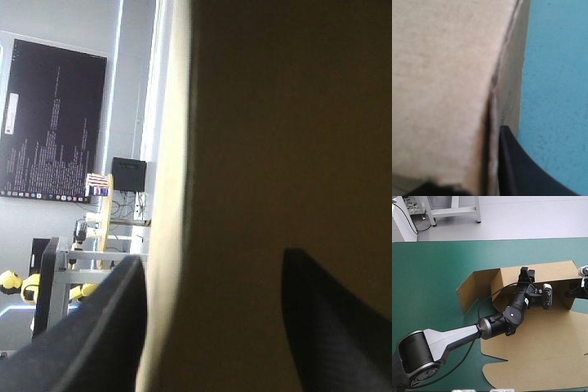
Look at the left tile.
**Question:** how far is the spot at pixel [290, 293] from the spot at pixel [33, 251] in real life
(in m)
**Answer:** ~5.63 m

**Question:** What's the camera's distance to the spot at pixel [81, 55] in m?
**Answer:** ~5.52 m

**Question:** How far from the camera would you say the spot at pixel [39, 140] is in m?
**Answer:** ~5.32 m

